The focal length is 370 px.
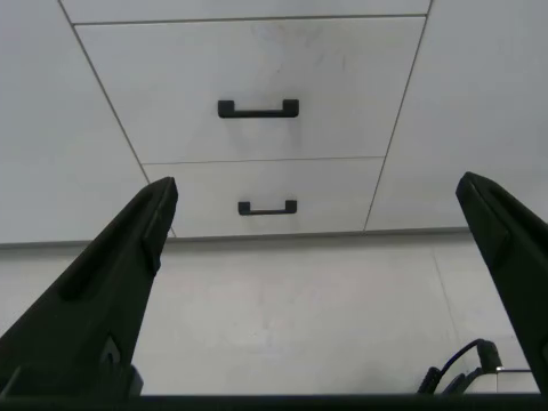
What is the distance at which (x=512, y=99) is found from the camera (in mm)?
466

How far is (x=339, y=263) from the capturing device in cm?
77.8

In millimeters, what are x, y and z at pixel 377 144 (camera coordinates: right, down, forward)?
(148, -88, 523)

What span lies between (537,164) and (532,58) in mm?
220

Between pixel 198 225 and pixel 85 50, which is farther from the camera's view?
pixel 198 225

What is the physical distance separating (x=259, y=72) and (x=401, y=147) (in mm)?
236

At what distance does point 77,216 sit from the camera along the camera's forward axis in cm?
66.1

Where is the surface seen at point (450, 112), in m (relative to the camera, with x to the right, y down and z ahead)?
(0.235, -0.125, 0.480)

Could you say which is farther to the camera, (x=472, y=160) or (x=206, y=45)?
(x=472, y=160)

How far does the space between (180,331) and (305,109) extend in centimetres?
48.1

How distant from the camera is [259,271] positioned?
0.774 m

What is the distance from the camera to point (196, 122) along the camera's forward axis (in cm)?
49.2

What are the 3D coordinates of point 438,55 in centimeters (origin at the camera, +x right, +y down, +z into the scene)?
(18.9, -17.2, 41.3)

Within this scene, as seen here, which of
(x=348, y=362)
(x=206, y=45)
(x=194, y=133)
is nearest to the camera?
(x=206, y=45)

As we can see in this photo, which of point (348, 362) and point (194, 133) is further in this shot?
point (348, 362)

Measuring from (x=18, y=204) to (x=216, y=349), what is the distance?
42.0 centimetres

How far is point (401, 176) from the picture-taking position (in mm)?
581

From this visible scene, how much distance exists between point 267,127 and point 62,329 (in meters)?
0.443

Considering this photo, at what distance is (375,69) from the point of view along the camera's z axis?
0.427m

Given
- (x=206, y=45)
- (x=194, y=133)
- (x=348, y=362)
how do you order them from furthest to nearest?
1. (x=348, y=362)
2. (x=194, y=133)
3. (x=206, y=45)

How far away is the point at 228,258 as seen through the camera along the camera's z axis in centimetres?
79.2

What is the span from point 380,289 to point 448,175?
278mm

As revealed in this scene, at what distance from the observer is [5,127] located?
1.644 feet
